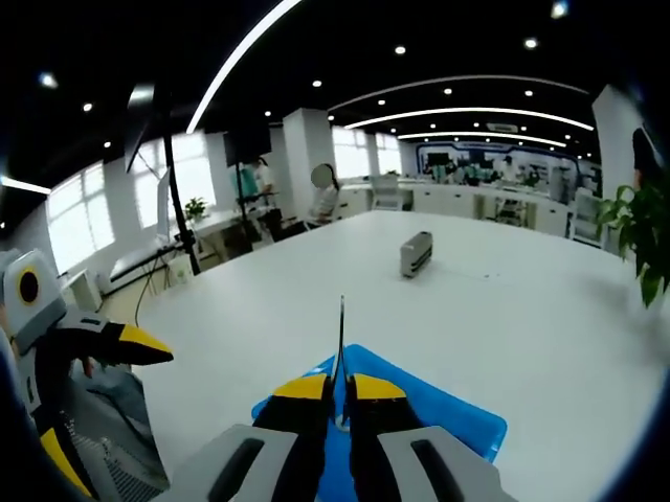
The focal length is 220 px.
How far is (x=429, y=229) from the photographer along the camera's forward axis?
0.74m

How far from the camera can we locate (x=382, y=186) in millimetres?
2902

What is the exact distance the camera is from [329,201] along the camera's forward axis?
2031 millimetres

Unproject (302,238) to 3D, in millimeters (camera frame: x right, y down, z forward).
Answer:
(-130, -107, 794)

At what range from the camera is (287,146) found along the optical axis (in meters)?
3.96

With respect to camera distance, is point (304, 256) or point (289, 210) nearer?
point (304, 256)

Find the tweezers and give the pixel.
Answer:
[340, 336]

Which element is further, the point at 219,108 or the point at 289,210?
the point at 289,210

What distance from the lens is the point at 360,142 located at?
543.2 cm

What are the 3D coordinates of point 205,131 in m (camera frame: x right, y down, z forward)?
(-2.607, -2.715, 3.168)

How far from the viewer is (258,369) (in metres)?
0.25

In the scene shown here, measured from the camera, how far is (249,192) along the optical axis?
166.8 centimetres

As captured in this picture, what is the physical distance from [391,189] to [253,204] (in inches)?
70.47

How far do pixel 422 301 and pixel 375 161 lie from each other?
21.240 feet

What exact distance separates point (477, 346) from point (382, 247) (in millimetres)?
417

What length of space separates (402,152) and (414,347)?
6.89 m

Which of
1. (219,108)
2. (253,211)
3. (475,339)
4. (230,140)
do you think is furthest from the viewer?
(219,108)

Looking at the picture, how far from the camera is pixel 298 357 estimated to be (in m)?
0.27
